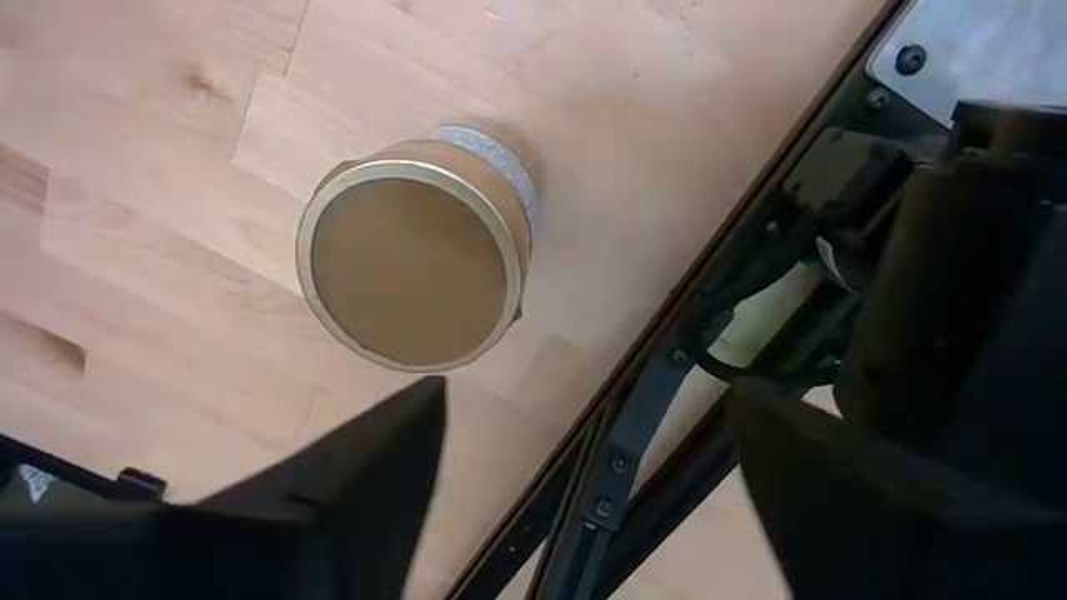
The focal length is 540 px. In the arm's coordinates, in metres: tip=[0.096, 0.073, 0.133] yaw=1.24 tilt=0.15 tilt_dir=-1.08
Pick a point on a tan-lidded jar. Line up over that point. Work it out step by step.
Tan-lidded jar: at (417, 234)
Going straight down, the gripper lands at: (594, 198)
Gap right in the image: about -0.044 m
Gap up in the image: about 0.021 m, ignoring height (the point only appears below the landing spot because of the viewpoint)
Image right, in the arm's axes = (cos(yaw), sin(yaw)) = (cos(1.24), sin(1.24)) = (0.325, 0.946)
Image up, in the arm's axes = (-sin(yaw), cos(yaw)) = (-0.946, 0.325)
Move = gap right * image right + gap up * image up = -0.044 * (0.325, 0.946) + 0.021 * (-0.946, 0.325) = (-0.034, -0.035) m
Goal = tip + move = (0.096, 0.073) + (-0.034, -0.035) = (0.062, 0.038) m
Distance to move = sqrt((-0.034)^2 + (-0.035)^2) = 0.049 m
Lined up before the move (within 0.02 m)? 0.049 >= 0.02, so no
